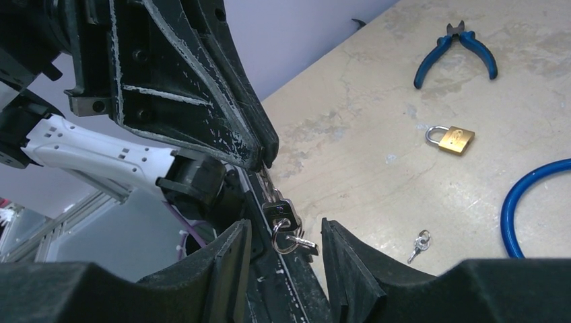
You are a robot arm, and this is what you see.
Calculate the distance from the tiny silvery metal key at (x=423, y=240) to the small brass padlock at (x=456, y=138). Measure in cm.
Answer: 14.7 cm
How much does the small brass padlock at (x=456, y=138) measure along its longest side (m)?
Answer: 0.060 m
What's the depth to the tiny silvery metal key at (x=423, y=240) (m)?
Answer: 0.342 m
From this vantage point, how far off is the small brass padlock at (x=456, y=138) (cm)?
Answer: 38.5 cm
